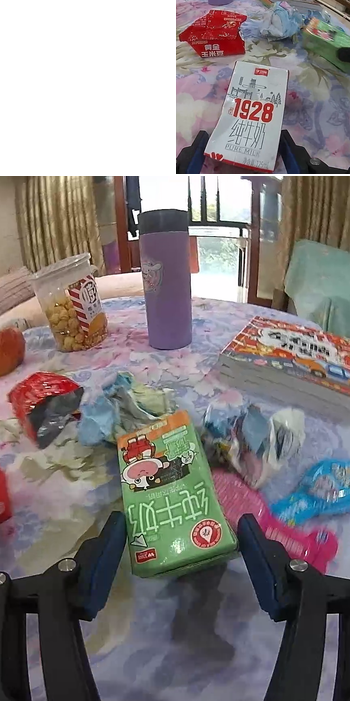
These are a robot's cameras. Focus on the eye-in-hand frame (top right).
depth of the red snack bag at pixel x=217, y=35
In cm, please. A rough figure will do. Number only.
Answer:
16
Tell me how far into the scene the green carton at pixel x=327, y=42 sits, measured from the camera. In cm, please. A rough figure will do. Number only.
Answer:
20
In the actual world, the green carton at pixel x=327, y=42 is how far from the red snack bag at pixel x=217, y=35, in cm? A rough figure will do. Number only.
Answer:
15
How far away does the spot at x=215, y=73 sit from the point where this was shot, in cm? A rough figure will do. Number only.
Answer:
17
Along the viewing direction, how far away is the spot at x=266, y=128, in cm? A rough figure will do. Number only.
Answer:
10
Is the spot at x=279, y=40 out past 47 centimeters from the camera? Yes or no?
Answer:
no
